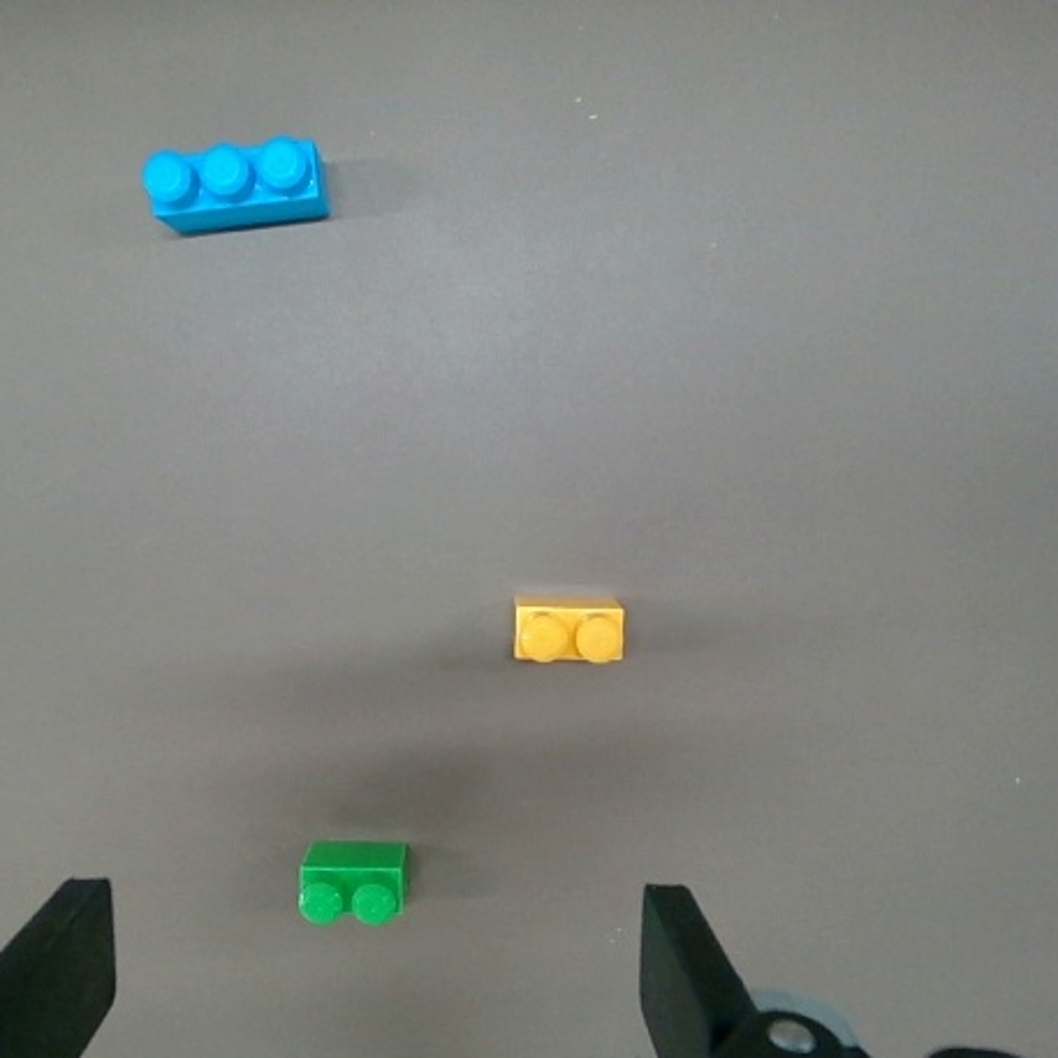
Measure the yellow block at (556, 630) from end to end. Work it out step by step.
True size ≈ 6.2 cm
Edge pixels: (515, 630), (623, 630)
Size in the image = 623 - 515 = 108 px
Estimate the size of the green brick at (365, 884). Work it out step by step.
True size ≈ 6.5 cm
Edge pixels: (299, 884), (406, 884)
Size in the image = 406 - 299 = 107 px
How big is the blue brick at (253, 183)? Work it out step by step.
True size ≈ 9.6 cm
Edge pixels: (148, 195), (326, 175)
Size in the image = √((326 - 148)² + (195 - 175)²) = 179 px
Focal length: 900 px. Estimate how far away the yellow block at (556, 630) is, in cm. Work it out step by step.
Distance from the camera = focal length × true size / size in the image = 900 × 6.2 / 108 = 51.7 cm
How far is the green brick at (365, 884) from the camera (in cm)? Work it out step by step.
Distance from the camera = focal length × true size / size in the image = 900 × 6.5 / 107 = 54.7 cm
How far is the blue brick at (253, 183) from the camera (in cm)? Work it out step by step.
Distance from the camera = focal length × true size / size in the image = 900 × 9.6 / 179 = 48.3 cm
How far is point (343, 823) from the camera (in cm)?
58.1
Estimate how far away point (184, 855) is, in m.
0.588
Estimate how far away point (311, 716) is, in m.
0.572
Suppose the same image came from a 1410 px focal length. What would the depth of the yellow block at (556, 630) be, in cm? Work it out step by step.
Distance from the camera = focal length × true size / size in the image = 1410 × 6.2 / 108 = 80.9 cm
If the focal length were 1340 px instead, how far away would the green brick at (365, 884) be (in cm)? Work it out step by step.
Distance from the camera = focal length × true size / size in the image = 1340 × 6.5 / 107 = 81.4 cm
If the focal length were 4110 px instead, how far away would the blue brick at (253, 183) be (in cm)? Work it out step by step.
Distance from the camera = focal length × true size / size in the image = 4110 × 9.6 / 179 = 220.4 cm
